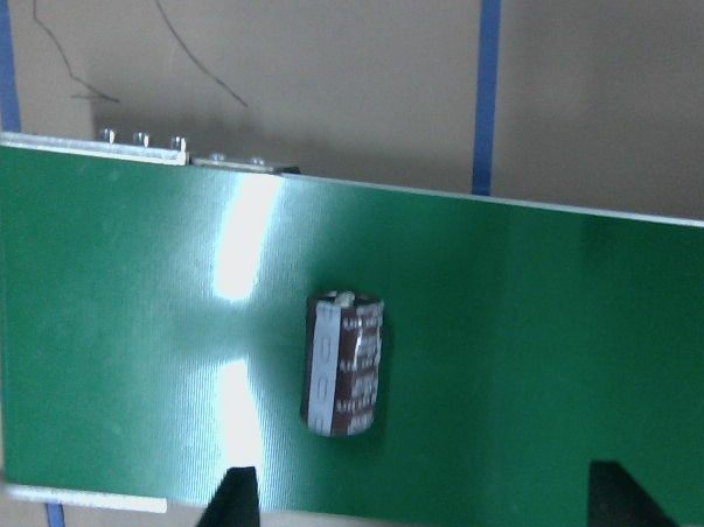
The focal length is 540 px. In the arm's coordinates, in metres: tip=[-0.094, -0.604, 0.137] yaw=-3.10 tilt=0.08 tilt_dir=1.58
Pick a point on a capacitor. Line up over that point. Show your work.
Capacitor: at (343, 320)
Spot straight below the gripper: (405, 381)
Error right in the picture ≈ -0.025 m
Error up in the picture ≈ 0.033 m
Picture right, in the arm's axes = (cos(yaw), sin(yaw)) = (cos(-3.10), sin(-3.10)) = (-0.999, -0.042)
Picture up, in the arm's axes = (-sin(yaw), cos(yaw)) = (0.042, -0.999)
Move = error right × picture right + error up × picture up = -0.025 × (-0.999, -0.042) + 0.033 × (0.042, -0.999) = (0.026, -0.032) m
Goal = tip + move = (-0.094, -0.604) + (0.026, -0.032) = (-0.068, -0.636) m
Distance to move = √(0.026² + (-0.032)²) = 0.041 m
Lined up already (within 0.02 m)? 0.041 ≥ 0.02, so no
